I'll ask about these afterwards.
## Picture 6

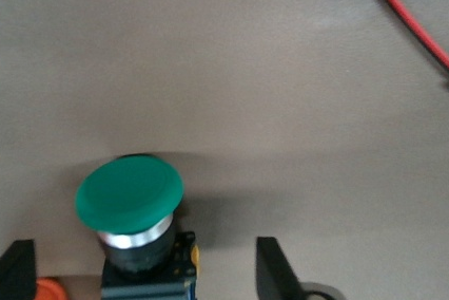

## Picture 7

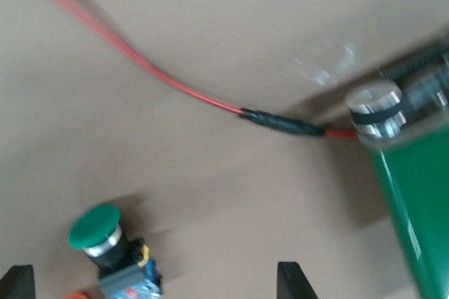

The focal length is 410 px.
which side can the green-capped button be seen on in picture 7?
left
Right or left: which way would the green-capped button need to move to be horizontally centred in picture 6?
right
